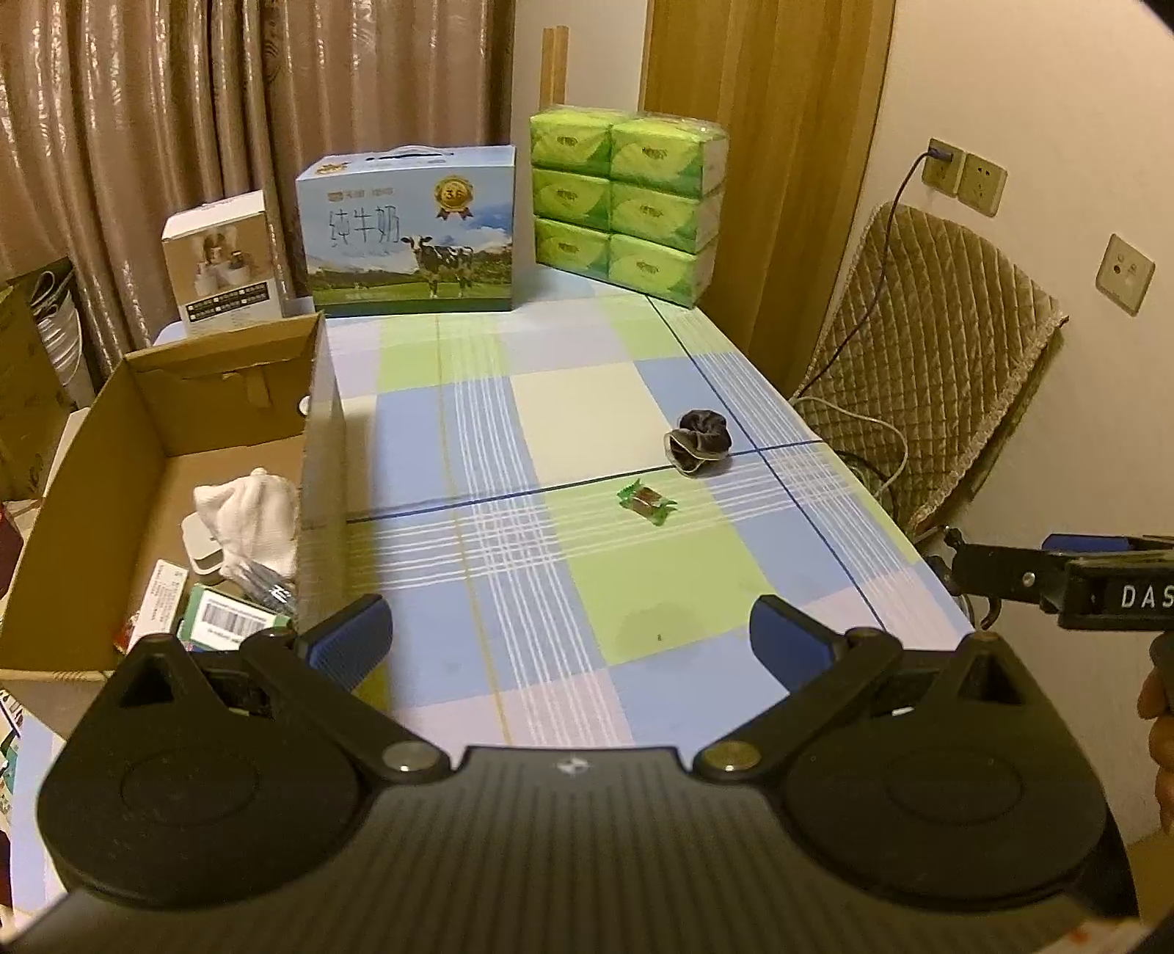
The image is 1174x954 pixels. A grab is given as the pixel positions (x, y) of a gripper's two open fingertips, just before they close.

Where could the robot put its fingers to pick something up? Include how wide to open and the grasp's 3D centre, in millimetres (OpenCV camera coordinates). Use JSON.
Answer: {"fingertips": [[658, 441], [732, 466]], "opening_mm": 75, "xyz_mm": [116, -11, 508]}

